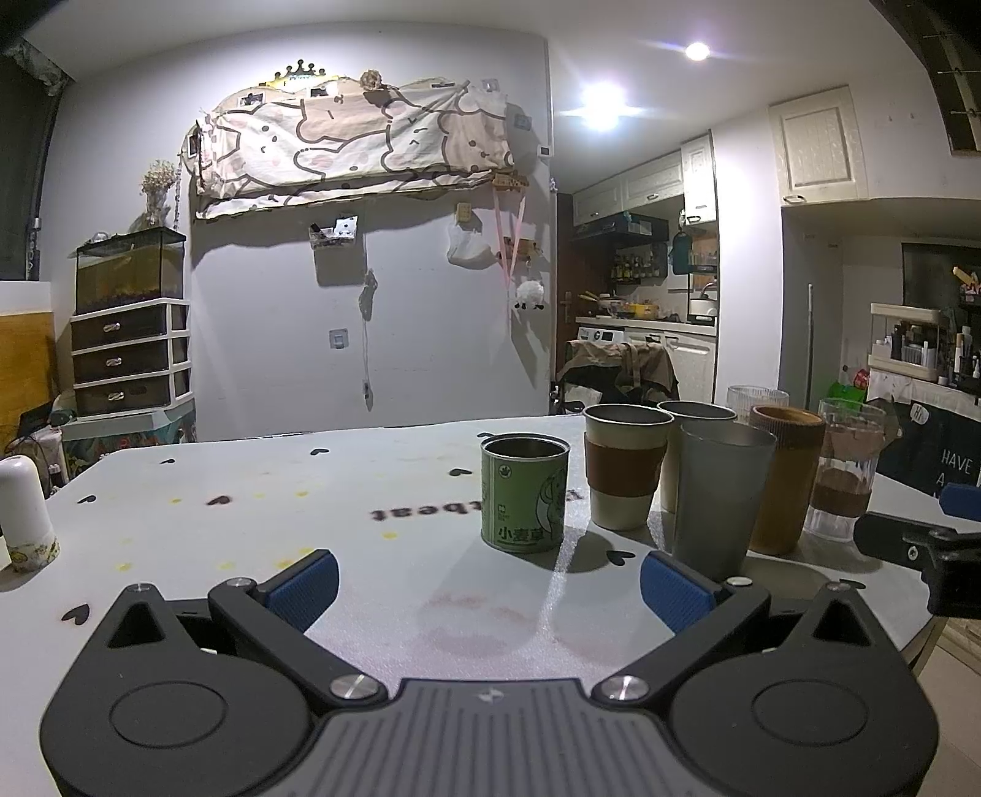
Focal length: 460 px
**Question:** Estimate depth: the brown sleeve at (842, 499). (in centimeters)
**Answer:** I'd say 32.5 centimeters.

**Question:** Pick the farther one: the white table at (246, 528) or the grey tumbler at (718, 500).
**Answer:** The white table, it's more distant.

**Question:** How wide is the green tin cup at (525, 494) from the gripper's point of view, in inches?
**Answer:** Maybe 2.6 inches.

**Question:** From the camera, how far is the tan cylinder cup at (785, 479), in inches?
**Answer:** I'd estimate 12.2 inches.

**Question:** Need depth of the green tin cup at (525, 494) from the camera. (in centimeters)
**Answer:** Around 34.2 centimeters.

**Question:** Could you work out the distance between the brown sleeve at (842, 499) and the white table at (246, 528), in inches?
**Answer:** The distance is about 22.0 inches.

